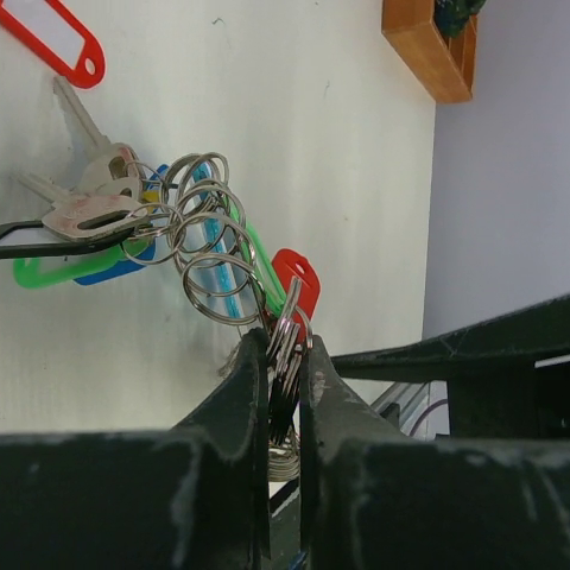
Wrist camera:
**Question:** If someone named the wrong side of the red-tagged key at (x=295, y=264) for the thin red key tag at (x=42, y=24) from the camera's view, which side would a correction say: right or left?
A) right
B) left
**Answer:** B)

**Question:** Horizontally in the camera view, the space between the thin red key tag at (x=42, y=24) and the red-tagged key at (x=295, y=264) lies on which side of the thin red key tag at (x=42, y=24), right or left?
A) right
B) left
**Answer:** A)

